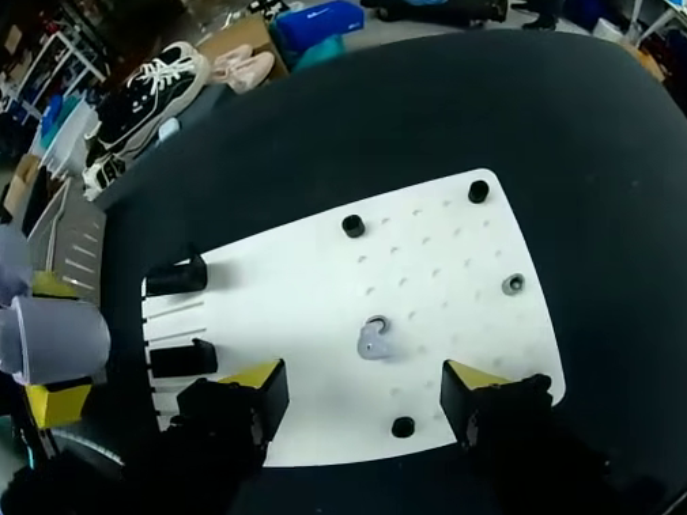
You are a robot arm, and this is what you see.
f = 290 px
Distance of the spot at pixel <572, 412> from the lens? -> The depth is 0.117 metres.
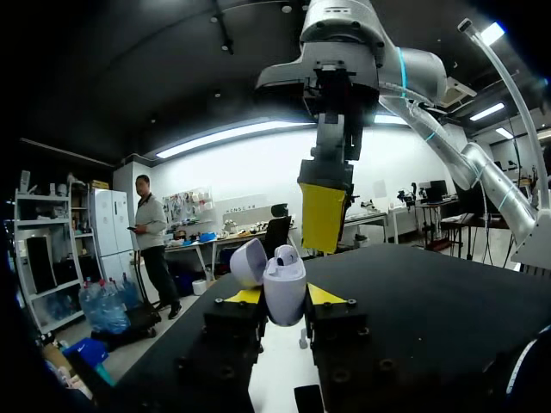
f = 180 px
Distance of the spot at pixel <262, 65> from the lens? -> The depth is 2.132 metres.
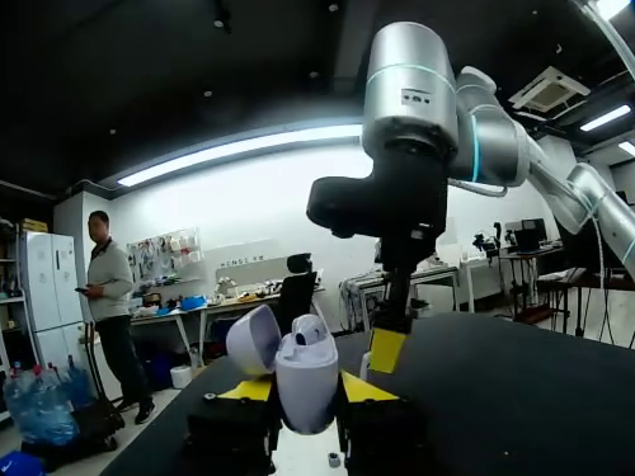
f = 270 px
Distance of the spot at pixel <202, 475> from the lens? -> The depth is 0.041 metres.
